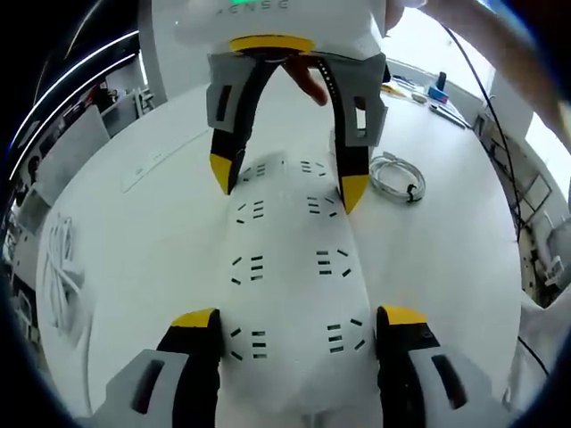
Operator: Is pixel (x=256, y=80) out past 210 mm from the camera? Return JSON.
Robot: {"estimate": false}
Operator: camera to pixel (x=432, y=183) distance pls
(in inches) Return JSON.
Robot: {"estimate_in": 7.8}
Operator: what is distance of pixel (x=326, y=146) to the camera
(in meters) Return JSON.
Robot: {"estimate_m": 0.237}
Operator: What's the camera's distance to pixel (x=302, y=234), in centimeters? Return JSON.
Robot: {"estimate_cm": 12.0}
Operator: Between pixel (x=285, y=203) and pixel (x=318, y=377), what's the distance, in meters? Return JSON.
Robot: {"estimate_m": 0.112}
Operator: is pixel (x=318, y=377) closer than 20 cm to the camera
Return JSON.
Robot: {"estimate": true}
